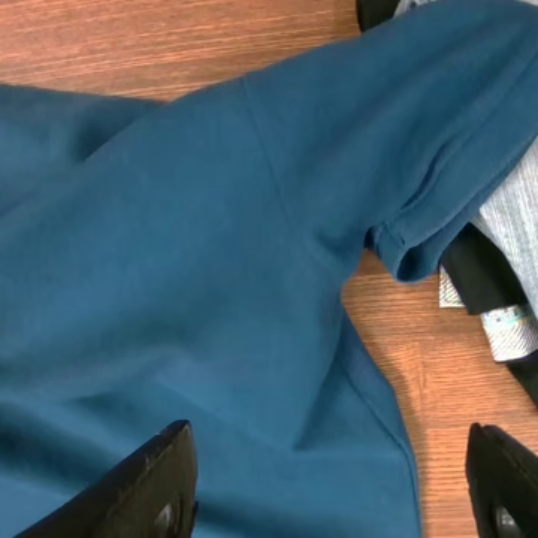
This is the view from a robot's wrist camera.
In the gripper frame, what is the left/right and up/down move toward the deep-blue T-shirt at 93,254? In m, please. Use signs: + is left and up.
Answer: [0.147, -0.039]
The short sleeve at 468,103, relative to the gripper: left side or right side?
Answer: right
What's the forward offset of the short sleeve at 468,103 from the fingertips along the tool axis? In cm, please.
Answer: 14.5
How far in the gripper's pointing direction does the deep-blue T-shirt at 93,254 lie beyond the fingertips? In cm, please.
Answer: 18.7
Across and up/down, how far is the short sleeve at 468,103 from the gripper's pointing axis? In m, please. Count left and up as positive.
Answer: [-0.053, 0.049]
